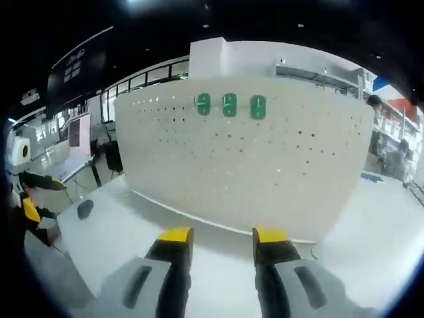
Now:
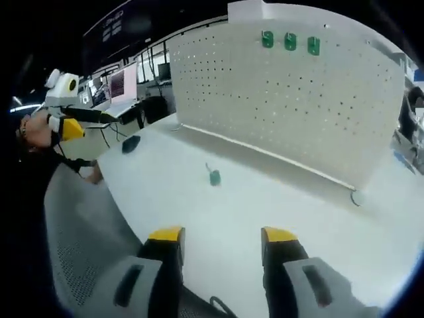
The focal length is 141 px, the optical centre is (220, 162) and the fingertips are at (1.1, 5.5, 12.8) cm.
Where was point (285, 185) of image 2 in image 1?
[236, 261]
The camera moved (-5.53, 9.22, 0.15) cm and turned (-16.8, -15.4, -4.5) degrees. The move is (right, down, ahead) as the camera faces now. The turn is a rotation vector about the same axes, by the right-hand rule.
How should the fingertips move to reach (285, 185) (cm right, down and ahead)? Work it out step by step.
In image 1: (236, 261)
Lens distortion: too large to triangulate
Estimated depth ≈ 30.3 cm
Right of the camera ≈ 15.1 cm
Down from the camera ≈ 5.3 cm
From the fingertips = (right, down, depth) - fingertips = (15.1, 5.3, 30.3) - (1.1, 5.5, 12.8) = (14.0, -0.2, 17.5) cm
Between the fingers? no
